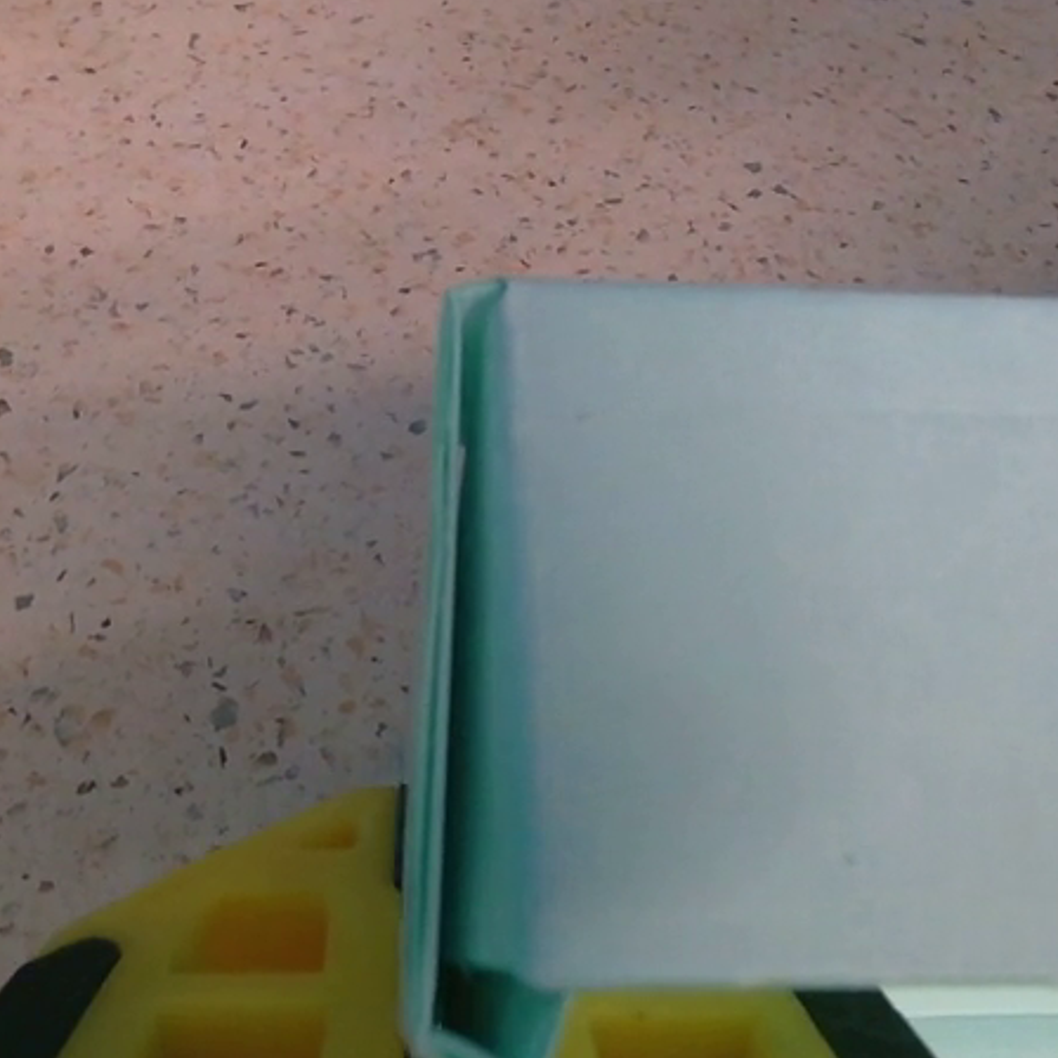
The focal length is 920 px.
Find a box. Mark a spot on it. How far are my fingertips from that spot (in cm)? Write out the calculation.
Where the fingertips would meet: pixel (444, 846), depth ≈ 9.3 cm
Box: pixel (811, 629), depth ≈ 4.8 cm
Forward = object depth - fingertip depth = 4.8 - 9.3 = -4.5 cm
Right of the fingertips ≈ 1.9 cm
Down from the fingertips ≈ -2.8 cm
Distance = √(forward² + right² + down²) = √((-4.5)² + 1.9² + (-2.8)²) = 5.6 cm
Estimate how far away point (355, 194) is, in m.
0.202
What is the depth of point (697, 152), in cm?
21.6
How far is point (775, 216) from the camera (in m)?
0.207
